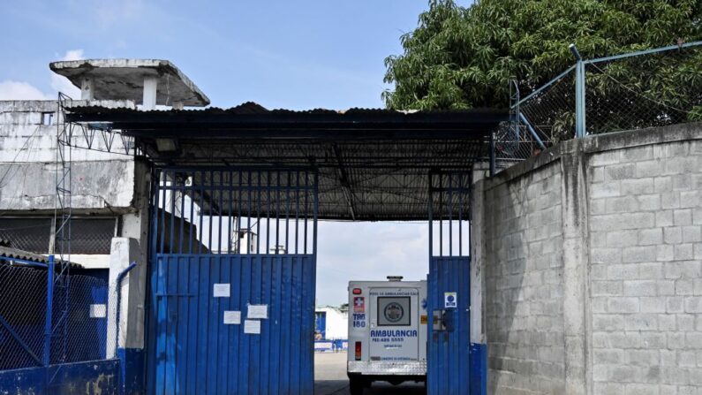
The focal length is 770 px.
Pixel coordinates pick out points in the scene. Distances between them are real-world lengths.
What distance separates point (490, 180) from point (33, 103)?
944cm

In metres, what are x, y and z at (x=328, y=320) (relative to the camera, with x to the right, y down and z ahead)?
(-1.51, 8.08, 51.00)

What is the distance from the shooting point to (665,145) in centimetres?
959

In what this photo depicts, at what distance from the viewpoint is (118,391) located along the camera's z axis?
13375mm

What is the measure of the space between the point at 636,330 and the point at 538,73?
849 cm

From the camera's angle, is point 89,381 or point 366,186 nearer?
point 89,381

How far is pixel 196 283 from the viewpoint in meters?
14.6

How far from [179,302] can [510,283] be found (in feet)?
20.2

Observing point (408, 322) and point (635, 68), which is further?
point (408, 322)

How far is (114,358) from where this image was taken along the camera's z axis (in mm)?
13398

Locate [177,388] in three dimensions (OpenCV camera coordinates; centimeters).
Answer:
(-320, 351, 1425)

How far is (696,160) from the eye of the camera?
936cm

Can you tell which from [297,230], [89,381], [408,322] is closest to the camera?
[89,381]

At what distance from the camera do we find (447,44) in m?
18.0

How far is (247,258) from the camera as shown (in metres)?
14.6

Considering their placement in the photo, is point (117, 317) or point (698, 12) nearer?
point (117, 317)

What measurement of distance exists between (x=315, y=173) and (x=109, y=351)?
4.94 meters

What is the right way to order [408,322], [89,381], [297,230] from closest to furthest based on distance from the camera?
[89,381]
[297,230]
[408,322]

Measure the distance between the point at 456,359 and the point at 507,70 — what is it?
6.65m

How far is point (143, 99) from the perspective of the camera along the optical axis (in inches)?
785

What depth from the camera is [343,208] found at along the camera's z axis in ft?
69.7

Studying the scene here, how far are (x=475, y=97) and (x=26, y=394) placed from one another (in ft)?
37.0

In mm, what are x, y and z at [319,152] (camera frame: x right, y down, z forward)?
(-613, -868, 14938)
